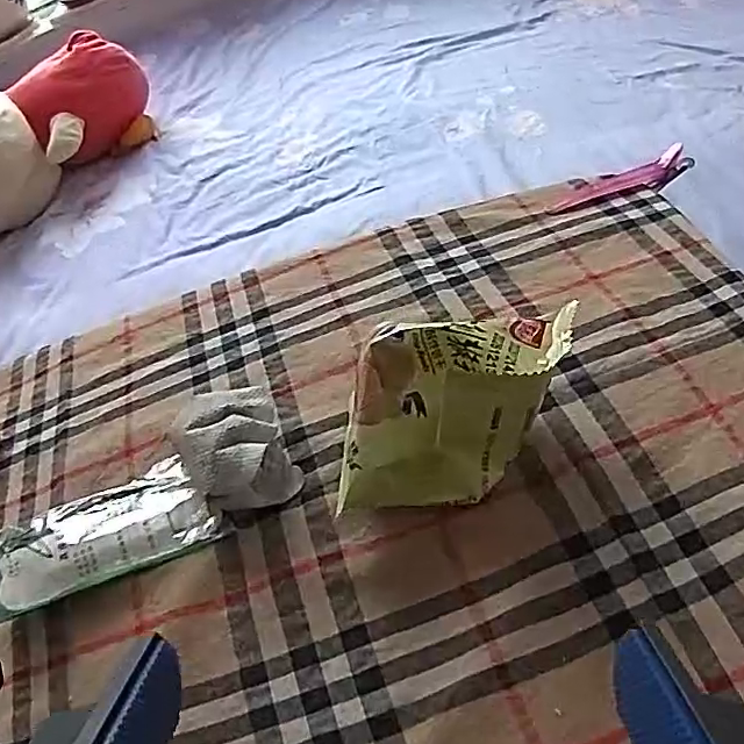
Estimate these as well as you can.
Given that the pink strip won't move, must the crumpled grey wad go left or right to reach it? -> right
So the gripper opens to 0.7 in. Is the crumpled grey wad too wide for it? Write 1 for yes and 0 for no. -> 1
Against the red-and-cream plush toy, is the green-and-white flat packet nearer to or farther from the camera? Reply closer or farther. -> closer
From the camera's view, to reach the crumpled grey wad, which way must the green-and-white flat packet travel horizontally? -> right
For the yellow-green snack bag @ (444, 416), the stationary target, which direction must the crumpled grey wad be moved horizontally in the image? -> right
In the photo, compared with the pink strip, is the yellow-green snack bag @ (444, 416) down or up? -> down
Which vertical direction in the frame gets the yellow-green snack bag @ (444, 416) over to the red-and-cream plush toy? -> up
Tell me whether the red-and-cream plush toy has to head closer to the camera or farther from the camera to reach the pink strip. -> closer
